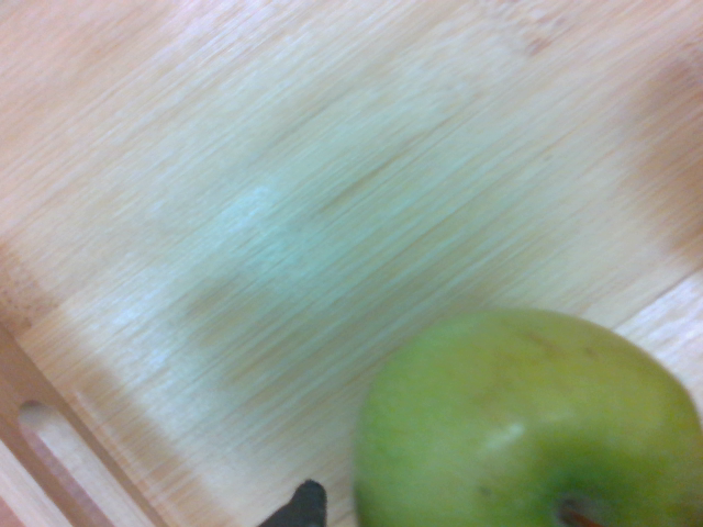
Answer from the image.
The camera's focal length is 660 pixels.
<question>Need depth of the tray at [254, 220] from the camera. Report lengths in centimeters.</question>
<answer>16.6 centimeters</answer>
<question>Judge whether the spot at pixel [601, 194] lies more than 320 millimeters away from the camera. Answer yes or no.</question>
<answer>no</answer>
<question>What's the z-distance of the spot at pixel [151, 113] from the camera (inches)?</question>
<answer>6.4 inches</answer>
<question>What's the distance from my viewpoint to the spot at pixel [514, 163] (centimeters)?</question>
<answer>16.6 centimeters</answer>
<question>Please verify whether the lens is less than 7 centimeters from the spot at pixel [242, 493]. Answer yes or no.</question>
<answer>no</answer>
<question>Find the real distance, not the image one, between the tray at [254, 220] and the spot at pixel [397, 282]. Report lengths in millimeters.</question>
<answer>39 millimeters</answer>
